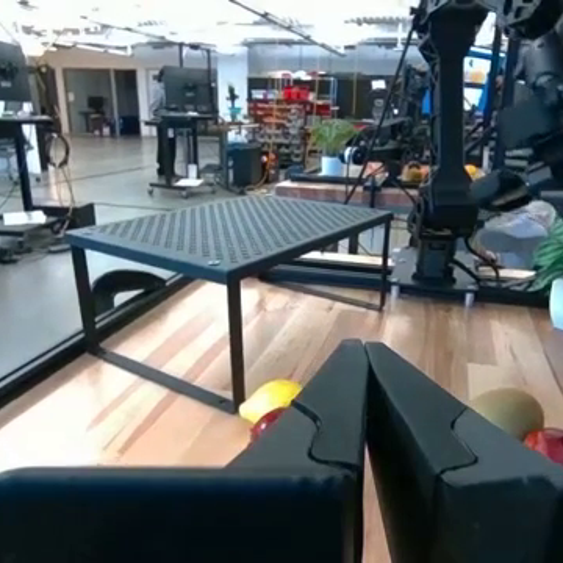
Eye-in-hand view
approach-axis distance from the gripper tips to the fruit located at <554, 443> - 20.7 centimeters
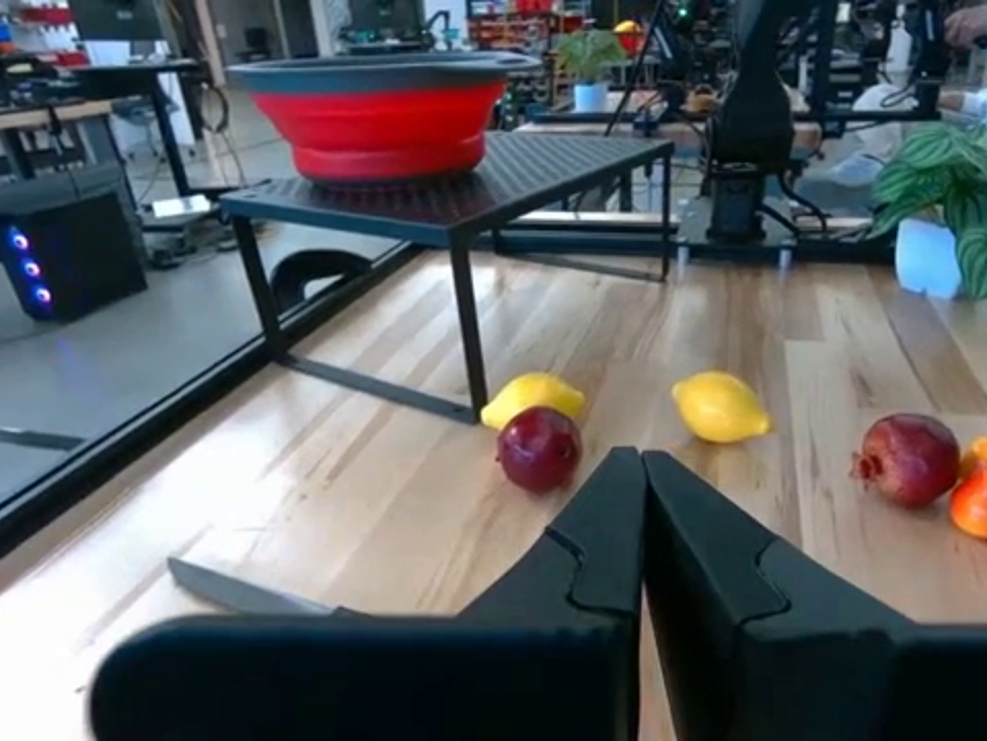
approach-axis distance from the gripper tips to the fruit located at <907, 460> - 21.6 centimeters
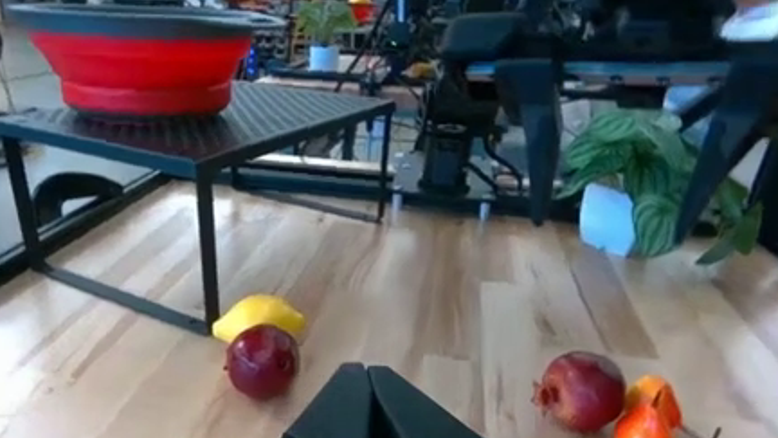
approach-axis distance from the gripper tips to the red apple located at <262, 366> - 23.3 centimeters
